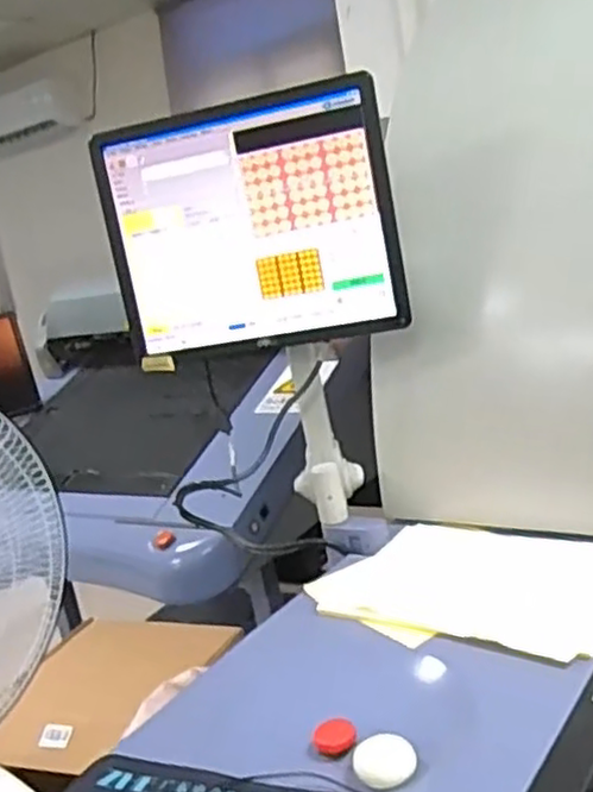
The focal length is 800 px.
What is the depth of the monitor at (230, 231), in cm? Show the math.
Edges: (111, 250), (393, 200)
Physical span ≈ 36.5 cm
Span in the image = √((393 − 111)² + (250 − 200)²) = 286 px
Distance = focal length × physical span / span in the image = 800 × 36.5 / 286 = 102.1 cm
